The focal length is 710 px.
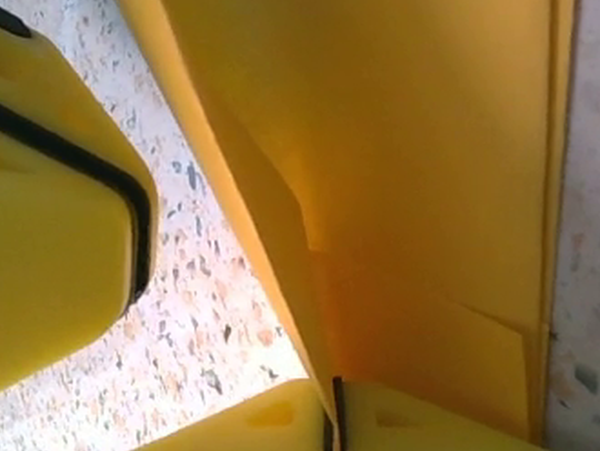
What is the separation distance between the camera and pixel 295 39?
0.323ft

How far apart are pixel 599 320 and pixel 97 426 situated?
14.9 cm

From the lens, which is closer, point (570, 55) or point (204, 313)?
point (570, 55)

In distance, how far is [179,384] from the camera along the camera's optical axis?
5.86 inches

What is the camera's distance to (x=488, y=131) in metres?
0.077

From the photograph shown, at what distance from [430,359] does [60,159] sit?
49mm

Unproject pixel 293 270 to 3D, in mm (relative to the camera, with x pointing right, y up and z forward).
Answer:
(-1, -6, 96)

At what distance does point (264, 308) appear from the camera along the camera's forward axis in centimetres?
12.1

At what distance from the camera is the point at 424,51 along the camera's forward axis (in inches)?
3.19

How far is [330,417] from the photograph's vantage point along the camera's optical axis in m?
0.081

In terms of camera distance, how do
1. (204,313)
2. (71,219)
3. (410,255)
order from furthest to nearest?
(204,313) > (410,255) > (71,219)

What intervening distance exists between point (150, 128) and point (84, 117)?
6.2 cm

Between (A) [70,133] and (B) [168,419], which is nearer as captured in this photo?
(A) [70,133]

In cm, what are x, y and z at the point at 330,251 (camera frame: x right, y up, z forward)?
(0.4, -0.4, 10.0)

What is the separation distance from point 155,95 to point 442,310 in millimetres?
81

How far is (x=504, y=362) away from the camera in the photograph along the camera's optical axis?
0.080 meters

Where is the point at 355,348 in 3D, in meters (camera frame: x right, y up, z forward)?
(0.008, -0.017, 0.099)

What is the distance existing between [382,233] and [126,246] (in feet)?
0.111

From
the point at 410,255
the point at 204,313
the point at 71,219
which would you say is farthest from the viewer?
the point at 204,313

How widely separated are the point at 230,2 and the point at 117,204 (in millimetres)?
50

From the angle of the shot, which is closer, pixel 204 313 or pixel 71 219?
pixel 71 219

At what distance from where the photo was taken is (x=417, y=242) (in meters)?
0.087

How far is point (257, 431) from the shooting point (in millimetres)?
78
